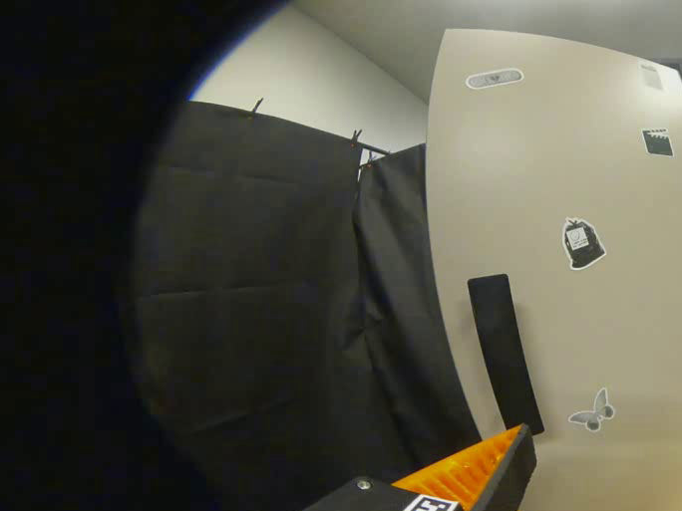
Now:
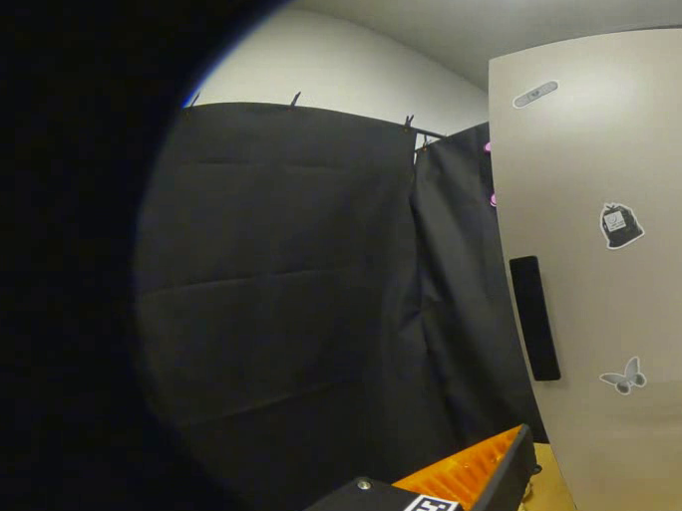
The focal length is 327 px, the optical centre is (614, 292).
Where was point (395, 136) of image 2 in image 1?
[342, 151]
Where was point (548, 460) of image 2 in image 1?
hidden
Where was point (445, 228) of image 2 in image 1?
[386, 247]
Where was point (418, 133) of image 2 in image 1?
[364, 149]
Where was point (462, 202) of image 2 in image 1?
[403, 221]
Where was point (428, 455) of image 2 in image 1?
[382, 473]
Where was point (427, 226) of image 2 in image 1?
[369, 244]
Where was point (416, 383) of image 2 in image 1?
[364, 402]
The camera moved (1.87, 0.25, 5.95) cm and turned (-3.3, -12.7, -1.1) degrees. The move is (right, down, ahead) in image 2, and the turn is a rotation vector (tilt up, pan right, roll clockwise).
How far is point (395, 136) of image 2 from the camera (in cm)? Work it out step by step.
Same point in image 1: (342, 151)
Lens distortion: too large to triangulate
Depth: about 95.5 cm
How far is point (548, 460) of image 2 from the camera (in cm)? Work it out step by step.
Same point in image 1: hidden, so can't triangulate
Depth: about 72.6 cm
